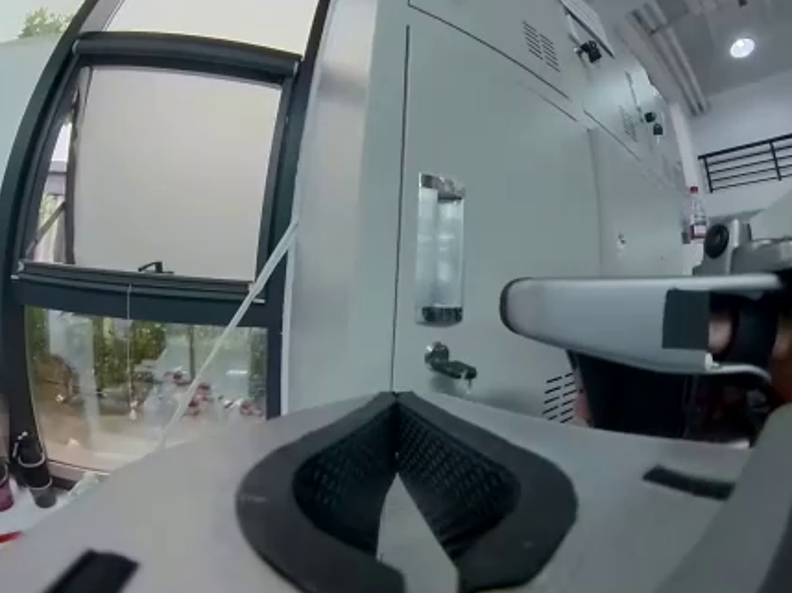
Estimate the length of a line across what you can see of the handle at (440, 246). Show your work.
Physical span ≈ 10.9 cm
Edges: (438, 326), (442, 178)
Span in the image = √((442 - 438)² + (326 - 178)²) = 148 px
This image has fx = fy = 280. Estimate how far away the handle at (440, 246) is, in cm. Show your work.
Distance = focal length · physical span / span in the image = 280 · 10.9 / 148 = 20.6 cm
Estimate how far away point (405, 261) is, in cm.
18.7
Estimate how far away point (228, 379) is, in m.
0.883
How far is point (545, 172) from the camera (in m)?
0.266
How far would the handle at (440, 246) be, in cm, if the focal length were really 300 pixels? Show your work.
Distance = focal length · physical span / span in the image = 300 · 10.9 / 148 = 22.1 cm
